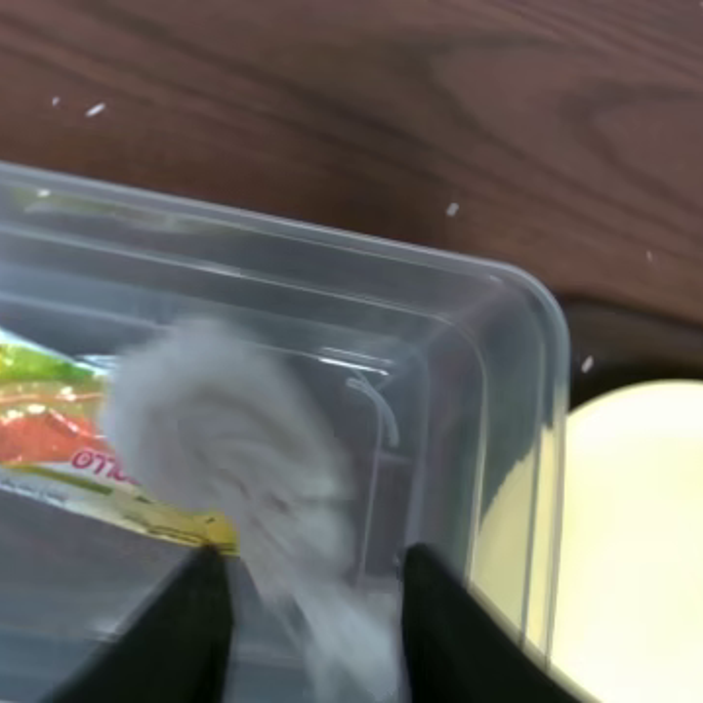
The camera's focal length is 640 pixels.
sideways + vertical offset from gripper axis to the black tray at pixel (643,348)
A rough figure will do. Right 15 centimetres, down 5 centimetres
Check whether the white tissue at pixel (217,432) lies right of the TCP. No
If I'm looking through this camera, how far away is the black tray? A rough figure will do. 28 centimetres
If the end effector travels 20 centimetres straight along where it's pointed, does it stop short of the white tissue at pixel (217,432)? No
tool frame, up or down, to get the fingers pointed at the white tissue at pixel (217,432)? Down
